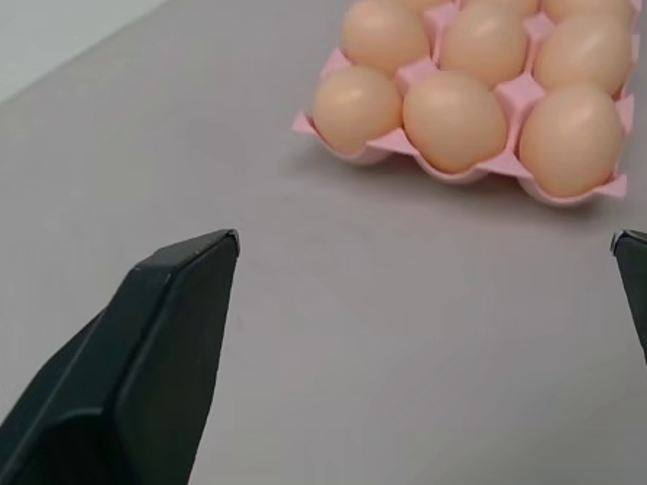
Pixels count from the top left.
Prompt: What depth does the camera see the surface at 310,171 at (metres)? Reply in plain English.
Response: Looks like 0.271 m.

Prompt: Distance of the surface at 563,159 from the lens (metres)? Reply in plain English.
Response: Roughly 0.219 m from the viewpoint.

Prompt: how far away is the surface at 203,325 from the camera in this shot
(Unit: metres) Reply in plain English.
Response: I'd estimate 0.084 m.

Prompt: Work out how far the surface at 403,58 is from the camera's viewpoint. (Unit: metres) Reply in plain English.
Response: The depth is 0.272 m.

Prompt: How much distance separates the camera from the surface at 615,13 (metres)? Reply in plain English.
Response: I'd estimate 0.262 m.

